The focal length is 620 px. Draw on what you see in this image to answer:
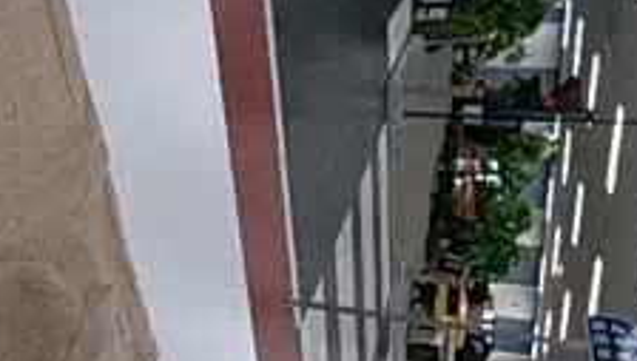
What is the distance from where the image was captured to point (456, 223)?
438.41 inches

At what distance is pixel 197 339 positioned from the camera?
0.52 m

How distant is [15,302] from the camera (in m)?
0.30

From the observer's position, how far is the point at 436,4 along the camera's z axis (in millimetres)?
8982

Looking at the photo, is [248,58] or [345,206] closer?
[248,58]

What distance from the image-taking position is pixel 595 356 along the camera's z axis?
3.12 metres

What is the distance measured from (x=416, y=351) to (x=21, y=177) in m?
8.63

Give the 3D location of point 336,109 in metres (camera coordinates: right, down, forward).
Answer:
(0.122, -0.532, 4.616)

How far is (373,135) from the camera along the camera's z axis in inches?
240.58

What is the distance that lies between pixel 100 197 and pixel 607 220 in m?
9.62

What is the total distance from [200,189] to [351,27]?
4557mm

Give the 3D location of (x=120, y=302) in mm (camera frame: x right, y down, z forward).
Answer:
(-122, 76, 372)

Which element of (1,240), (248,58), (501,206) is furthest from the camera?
(501,206)

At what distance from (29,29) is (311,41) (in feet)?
12.03

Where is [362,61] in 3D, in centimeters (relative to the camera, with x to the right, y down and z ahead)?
(36.8, -104.9, 543.2)

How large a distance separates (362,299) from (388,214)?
130.5 centimetres

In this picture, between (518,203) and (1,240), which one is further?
(518,203)

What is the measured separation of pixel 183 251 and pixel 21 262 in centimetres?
18.7

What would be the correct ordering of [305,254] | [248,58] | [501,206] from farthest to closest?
1. [501,206]
2. [305,254]
3. [248,58]

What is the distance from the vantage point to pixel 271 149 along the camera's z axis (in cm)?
327.5

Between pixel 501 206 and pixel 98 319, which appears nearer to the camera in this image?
pixel 98 319

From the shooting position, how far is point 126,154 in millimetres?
393

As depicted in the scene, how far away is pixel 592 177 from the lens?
10049 millimetres
